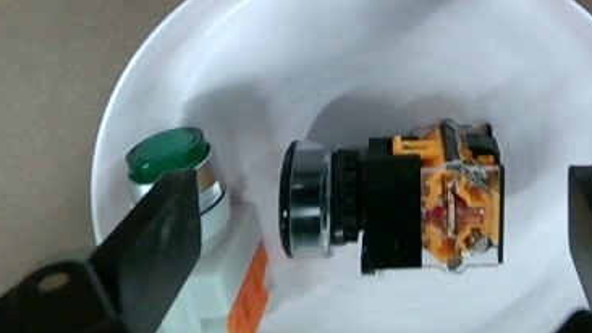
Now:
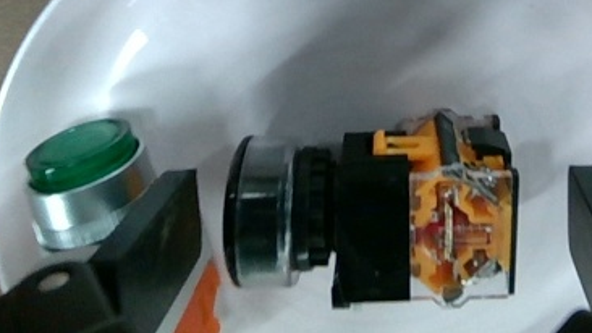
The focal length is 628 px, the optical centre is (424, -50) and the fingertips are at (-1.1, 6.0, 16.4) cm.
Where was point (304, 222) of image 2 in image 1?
[340, 206]
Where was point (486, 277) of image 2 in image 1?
[480, 249]
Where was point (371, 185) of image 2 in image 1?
[391, 178]
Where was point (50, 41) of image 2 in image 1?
[143, 69]
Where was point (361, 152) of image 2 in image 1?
[383, 153]
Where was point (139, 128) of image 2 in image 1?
[210, 134]
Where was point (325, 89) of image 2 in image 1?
[354, 103]
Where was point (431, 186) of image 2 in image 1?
[437, 178]
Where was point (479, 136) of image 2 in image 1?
[475, 140]
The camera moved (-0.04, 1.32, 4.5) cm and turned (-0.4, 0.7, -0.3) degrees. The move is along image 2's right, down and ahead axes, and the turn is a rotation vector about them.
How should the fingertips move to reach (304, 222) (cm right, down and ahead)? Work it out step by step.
Same point in image 1: (340, 206)
Lens distortion: small
Corrected for the turn = (340, 206) rotated by (0.4, -0.7, 0.3) degrees = (331, 201)
Parallax in x = 331 - 304 = 27 px
Pixels from centre = 331 - 424 = -93 px
Depth = (focal length * move right - pixels from centre * move ahead) / parallax = (628 * (-0.04) - (-93) * 4.5) / 27 = (-25.12 - (-418.5)) / 27 = 393.38 / 27 = 14.6 cm
Right of the camera = (x - centre x) * depth / focal length = (304 - 424) * 14.6 / 628 = -2.8 cm
Down from the camera = (y - centre y) * depth / focal length = (222 - (-50)) * 14.6 / 628 = 6.3 cm
From the fingertips = (right, down, depth) - fingertips = (-2.8, 6.3, 14.6) - (-1.1, 6.0, 16.4) = (-1.7, 0.3, -1.8) cm
Between the fingers? yes
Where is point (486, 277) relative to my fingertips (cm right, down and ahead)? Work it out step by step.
Same point in image 1: (480, 249)
Lens distortion: small
Corrected for the turn = (480, 249) rotated by (0.4, -0.7, 0.3) degrees = (471, 244)
Parallax in y = 244 - 277 = -33 px
Pixels from centre = 244 - (-50) = 294 px
Depth = (focal length * move down - pixels from centre * move ahead) / parallax = (628 * 1.32 - 294 * 4.5) / (-33) = (828.96 - 1323) / (-33) = -494.04 / (-33) = 15.0 cm
Right of the camera = (x - centre x) * depth / focal length = (486 - 424) * 15.0 / 628 = 1.5 cm
Down from the camera = (y - centre y) * depth / focal length = (277 - (-50)) * 15.0 / 628 = 7.8 cm
From the fingertips = (right, down, depth) - fingertips = (1.5, 7.8, 15.0) - (-1.1, 6.0, 16.4) = (2.6, 1.8, -1.4) cm
Between the fingers? maybe
